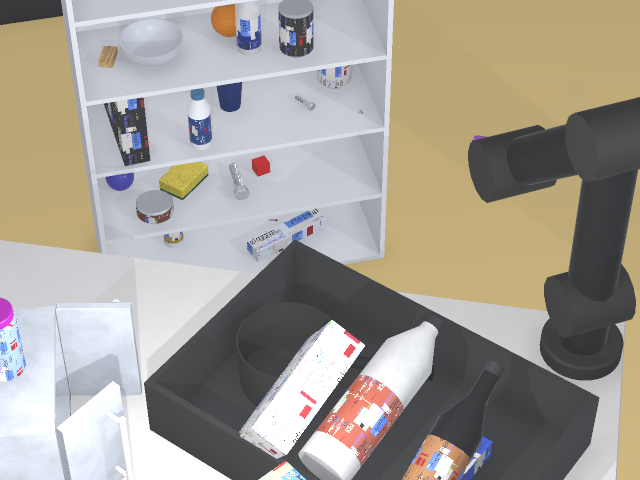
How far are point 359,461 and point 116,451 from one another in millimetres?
385

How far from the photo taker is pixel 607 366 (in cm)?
258.3

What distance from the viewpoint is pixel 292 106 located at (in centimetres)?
349.2

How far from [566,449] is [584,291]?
0.267 metres

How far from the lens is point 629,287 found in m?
2.513

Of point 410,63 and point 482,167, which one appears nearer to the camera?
point 482,167

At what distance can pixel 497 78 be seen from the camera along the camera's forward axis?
4.225 m

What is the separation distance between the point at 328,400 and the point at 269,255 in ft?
3.885

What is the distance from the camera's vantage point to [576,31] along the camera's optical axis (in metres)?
4.374

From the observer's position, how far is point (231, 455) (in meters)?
2.407

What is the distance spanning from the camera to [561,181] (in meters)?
3.928

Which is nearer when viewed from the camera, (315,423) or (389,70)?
(315,423)

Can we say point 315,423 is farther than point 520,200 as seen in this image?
No

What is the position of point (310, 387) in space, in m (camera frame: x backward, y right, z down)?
(-2.295, -0.014, 0.220)

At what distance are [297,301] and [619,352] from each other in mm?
567

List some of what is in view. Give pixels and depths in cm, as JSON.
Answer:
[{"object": "bottle", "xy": [372, 403], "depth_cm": 233.8}]

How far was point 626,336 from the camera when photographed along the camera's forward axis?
3.553 meters

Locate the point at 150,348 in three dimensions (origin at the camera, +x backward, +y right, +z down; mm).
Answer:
(-2653, -293, 187)
